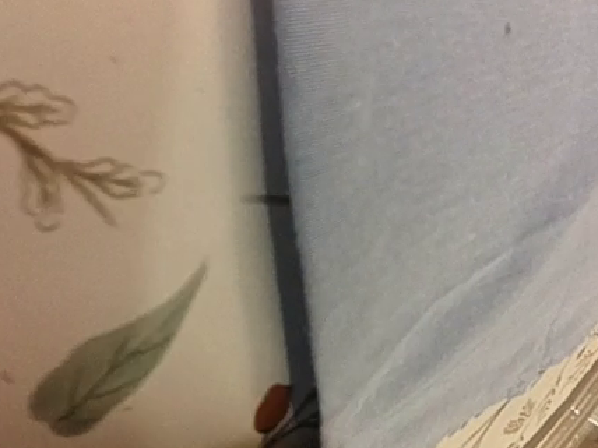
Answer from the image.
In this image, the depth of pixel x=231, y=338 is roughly 3 inches.
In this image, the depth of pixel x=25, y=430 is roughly 2 inches.
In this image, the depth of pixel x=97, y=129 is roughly 2 inches.
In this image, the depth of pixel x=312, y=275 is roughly 3 inches.
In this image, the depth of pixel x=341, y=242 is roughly 3 inches.
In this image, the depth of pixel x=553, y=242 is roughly 5 inches.
